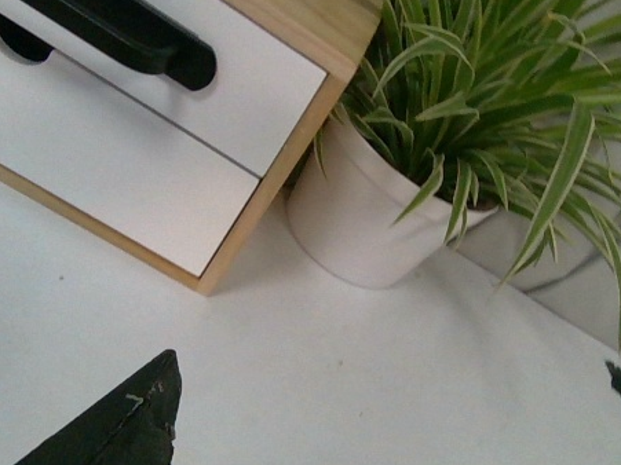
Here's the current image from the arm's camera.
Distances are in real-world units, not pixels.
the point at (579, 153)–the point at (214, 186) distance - 22.3 cm
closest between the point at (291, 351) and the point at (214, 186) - The point at (214, 186)
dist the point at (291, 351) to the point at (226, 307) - 5.9 cm
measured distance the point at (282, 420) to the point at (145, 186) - 18.2 cm
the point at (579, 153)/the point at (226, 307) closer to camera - The point at (579, 153)
